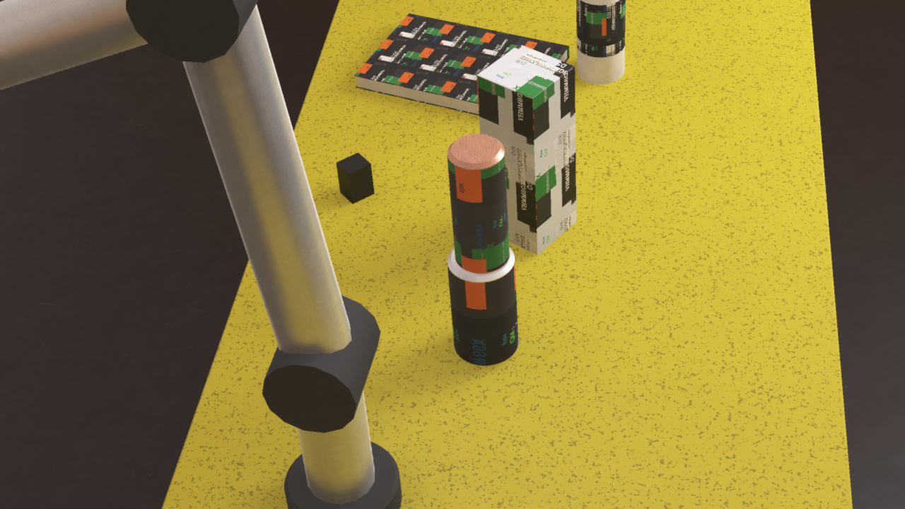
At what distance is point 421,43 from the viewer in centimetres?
196.9

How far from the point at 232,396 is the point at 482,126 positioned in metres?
0.383

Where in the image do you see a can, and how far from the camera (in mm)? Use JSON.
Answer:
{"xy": [479, 203], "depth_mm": 1405}

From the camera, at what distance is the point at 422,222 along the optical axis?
1.724 metres

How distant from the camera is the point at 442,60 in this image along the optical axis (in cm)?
193.7

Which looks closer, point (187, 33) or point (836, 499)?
point (187, 33)

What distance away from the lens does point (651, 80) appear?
1907 millimetres

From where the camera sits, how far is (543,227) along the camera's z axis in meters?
1.653

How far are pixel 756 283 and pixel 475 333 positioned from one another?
12.56 inches

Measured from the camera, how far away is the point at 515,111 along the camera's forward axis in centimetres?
156.1

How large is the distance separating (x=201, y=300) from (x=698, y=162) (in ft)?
4.329

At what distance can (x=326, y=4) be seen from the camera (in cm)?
361.1

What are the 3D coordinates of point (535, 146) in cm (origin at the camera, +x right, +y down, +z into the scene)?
(8.6, -11.1, 157.3)

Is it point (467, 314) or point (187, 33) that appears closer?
point (187, 33)

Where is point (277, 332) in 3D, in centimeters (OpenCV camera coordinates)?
(-14.3, 6.4, 125.0)

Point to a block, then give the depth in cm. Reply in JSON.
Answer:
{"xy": [355, 178], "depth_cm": 173.7}

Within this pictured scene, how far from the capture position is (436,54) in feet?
6.393

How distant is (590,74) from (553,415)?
56.8 centimetres

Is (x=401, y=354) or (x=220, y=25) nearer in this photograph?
(x=220, y=25)
